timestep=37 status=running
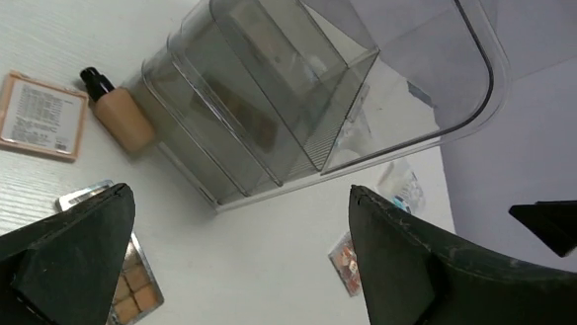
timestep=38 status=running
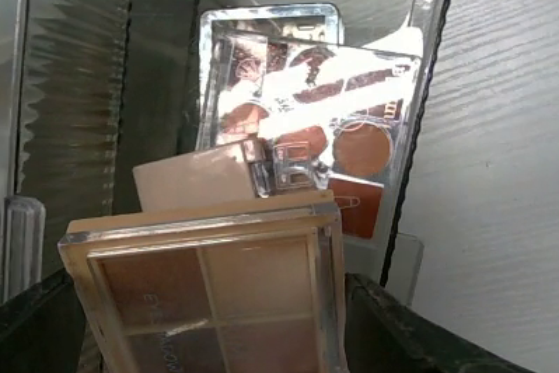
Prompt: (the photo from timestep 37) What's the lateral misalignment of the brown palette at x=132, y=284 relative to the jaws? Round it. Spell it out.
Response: eleven centimetres to the left

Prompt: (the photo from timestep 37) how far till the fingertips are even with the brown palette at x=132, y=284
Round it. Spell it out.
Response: five centimetres

